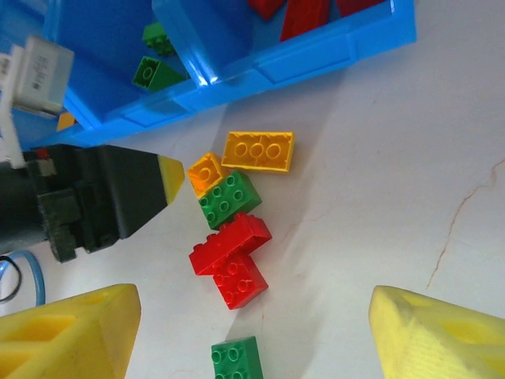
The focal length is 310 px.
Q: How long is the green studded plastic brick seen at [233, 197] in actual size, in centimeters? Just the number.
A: 4.9
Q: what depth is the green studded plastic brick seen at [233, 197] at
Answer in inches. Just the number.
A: 10.2
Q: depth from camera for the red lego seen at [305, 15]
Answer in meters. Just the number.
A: 0.261
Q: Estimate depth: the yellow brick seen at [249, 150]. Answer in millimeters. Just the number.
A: 265
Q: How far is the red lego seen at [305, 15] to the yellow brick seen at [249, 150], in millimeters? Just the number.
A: 124
